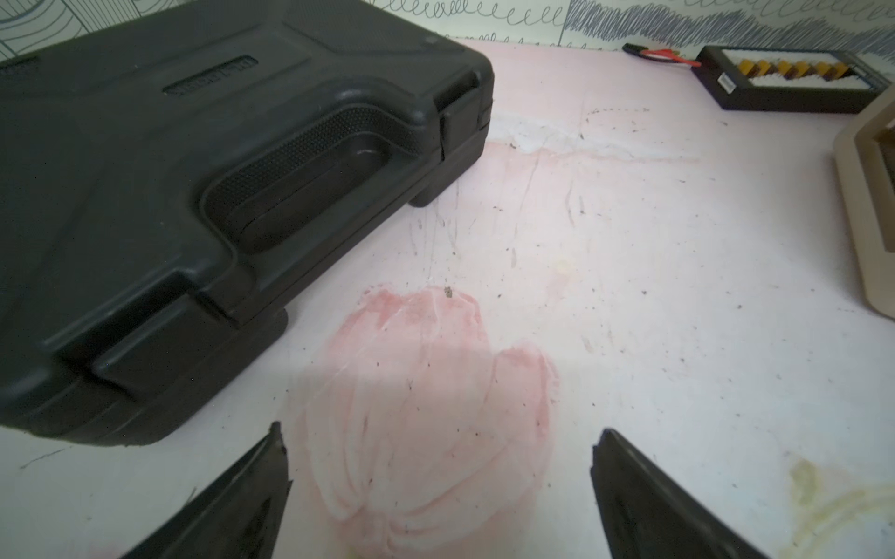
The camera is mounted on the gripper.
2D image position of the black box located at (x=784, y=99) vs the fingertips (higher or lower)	higher
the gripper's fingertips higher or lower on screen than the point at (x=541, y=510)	higher
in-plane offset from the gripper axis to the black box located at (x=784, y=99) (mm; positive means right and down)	288, -90
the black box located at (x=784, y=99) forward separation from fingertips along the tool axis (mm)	233
